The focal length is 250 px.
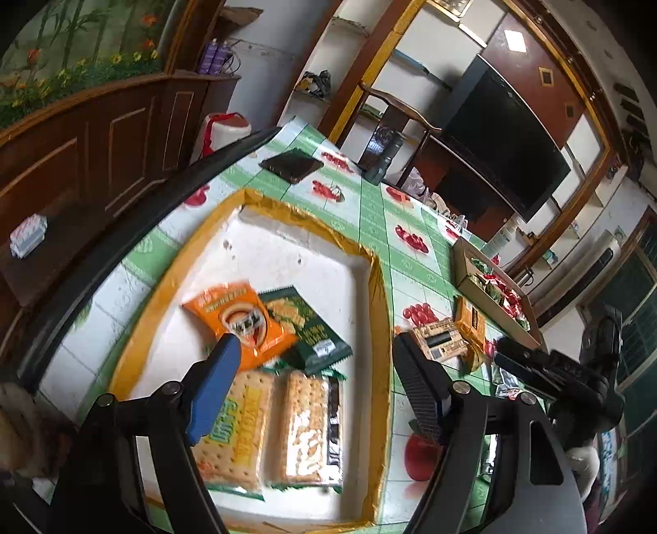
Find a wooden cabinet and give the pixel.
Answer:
[103, 136]

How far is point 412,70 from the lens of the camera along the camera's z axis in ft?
3.686

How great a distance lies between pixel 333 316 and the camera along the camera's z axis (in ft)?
0.856

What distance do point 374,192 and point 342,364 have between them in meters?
0.458

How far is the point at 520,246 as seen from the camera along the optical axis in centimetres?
186.2

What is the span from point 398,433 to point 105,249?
328mm

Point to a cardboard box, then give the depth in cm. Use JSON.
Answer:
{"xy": [462, 257], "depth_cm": 48.5}

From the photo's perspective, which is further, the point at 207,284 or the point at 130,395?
the point at 207,284

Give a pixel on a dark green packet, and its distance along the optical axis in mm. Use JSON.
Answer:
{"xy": [308, 325], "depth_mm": 219}

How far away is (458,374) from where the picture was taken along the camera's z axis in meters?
0.289

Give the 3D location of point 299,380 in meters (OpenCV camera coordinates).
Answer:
(-0.013, 0.084, 0.179)

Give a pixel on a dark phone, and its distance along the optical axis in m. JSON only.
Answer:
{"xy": [292, 164], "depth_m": 0.462}

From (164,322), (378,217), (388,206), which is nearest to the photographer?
(164,322)

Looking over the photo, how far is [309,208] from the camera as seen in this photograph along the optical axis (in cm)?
38.8

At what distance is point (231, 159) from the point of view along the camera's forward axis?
0.380m

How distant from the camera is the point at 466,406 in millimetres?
62

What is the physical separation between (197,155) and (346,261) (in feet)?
4.039

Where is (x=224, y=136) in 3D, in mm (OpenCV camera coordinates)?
(-444, -644, 1055)

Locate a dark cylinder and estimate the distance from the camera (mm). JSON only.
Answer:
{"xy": [386, 156], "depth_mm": 566}

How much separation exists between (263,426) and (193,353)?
0.254 feet

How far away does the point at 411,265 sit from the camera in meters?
0.415

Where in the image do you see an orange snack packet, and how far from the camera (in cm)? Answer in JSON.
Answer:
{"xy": [242, 321], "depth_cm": 18.7}

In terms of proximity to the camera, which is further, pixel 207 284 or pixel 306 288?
pixel 306 288
